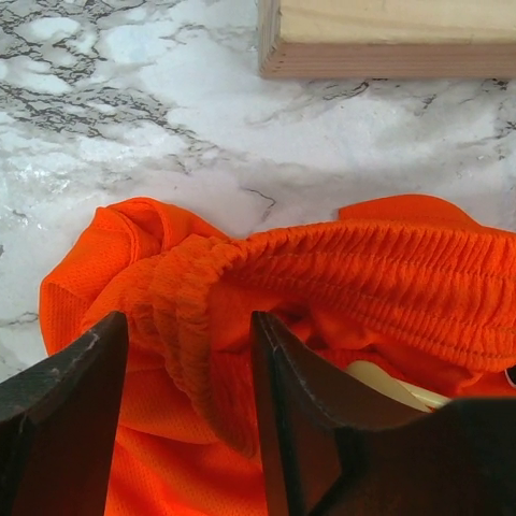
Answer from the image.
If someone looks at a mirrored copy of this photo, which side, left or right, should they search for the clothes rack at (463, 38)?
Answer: Left
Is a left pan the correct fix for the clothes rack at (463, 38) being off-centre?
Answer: No
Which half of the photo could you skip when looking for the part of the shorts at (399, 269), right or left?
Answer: Left
